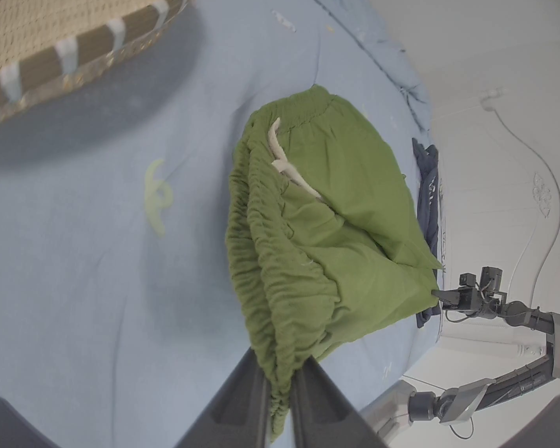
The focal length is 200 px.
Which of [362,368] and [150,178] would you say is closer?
[150,178]

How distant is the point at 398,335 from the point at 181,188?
0.518 metres

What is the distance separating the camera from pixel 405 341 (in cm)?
42.6

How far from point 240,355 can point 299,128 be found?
0.212m

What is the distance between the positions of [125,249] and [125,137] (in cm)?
7.8

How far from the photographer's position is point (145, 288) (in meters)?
0.117

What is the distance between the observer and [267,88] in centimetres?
20.6

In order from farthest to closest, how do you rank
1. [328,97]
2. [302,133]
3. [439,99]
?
[439,99] → [328,97] → [302,133]

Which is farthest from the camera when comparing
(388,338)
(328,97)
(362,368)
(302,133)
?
(388,338)

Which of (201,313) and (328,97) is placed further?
(328,97)

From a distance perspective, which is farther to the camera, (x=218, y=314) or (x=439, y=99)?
(x=439, y=99)

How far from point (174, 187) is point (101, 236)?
0.060 m

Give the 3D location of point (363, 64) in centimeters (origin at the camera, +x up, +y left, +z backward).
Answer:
(42.4, -21.9, -44.0)

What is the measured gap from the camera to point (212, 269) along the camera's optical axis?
15.0 centimetres

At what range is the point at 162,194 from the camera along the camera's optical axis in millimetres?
132

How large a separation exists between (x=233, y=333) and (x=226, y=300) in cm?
3.0

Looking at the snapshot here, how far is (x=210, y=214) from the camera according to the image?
0.154m

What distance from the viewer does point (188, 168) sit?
0.479ft

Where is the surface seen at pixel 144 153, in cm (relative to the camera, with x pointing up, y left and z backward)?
(5.1, 9.6, -12.5)

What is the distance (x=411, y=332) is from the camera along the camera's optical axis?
0.461 meters

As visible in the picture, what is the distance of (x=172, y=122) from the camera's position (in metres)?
0.140

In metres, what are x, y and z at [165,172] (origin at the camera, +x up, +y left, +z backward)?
(0.039, 0.082, -0.135)

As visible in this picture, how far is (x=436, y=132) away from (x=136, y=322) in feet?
5.155
